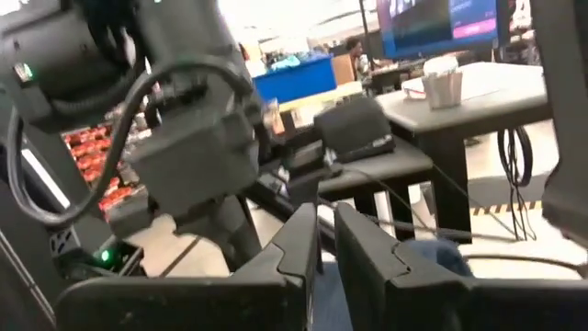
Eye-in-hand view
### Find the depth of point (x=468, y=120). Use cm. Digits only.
59.0

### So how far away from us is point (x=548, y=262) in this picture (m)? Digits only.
0.357

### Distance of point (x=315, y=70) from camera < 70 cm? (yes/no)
no

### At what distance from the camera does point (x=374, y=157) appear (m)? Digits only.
0.681

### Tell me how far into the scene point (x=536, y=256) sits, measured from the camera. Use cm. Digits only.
37.1

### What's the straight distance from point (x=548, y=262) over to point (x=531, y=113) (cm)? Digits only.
36.3

